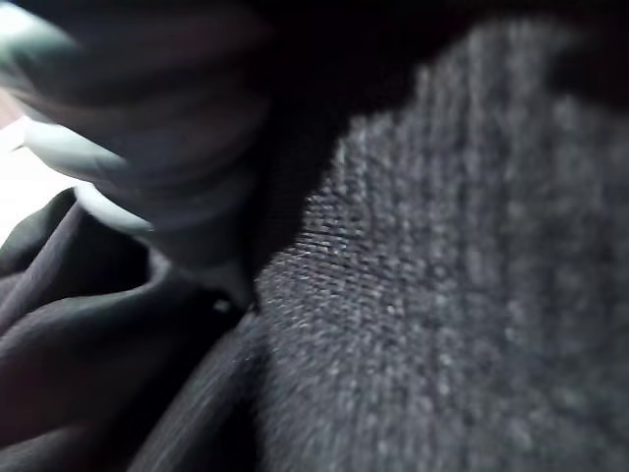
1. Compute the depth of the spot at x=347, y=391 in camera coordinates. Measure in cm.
6.7 cm.
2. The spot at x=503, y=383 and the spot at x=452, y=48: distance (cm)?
6.7 cm.
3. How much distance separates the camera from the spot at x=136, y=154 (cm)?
6.3 cm.
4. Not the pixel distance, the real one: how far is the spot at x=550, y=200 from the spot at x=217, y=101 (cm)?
6.5 cm.
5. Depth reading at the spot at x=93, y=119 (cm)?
5.9 cm.
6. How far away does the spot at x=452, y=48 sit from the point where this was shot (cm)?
6.2 cm.
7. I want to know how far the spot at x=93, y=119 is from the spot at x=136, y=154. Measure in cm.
0.9 cm.
